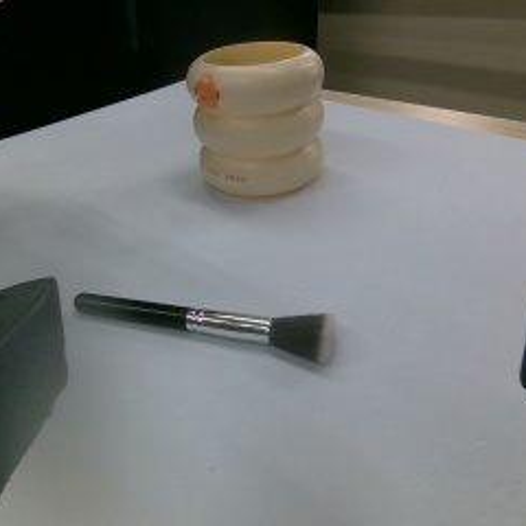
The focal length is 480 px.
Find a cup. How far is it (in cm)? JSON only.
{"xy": [255, 82], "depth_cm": 31.9}
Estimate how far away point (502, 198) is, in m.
0.341
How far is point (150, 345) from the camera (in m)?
0.251
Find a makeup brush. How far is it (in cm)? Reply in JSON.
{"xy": [299, 334], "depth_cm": 22.8}
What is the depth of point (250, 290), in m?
0.281
